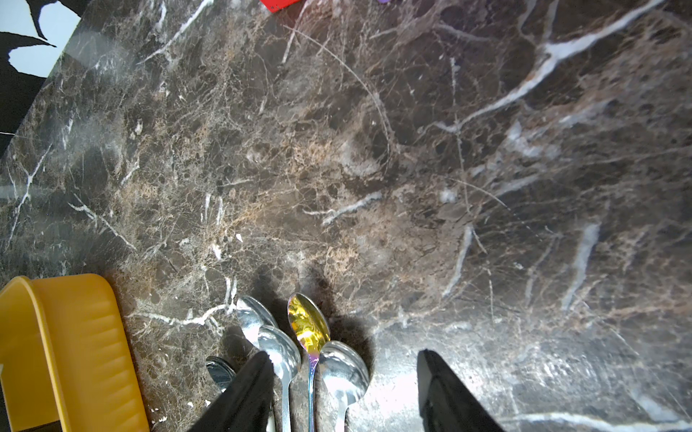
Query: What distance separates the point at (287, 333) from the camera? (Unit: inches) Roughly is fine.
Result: 8 in
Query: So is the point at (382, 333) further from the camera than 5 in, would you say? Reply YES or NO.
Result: YES
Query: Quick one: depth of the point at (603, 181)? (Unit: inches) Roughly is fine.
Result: 5 in
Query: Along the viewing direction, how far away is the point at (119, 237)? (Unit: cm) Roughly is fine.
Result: 29 cm
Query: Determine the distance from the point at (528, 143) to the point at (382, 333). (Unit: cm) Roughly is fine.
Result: 13 cm
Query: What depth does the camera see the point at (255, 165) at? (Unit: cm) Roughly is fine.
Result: 20 cm
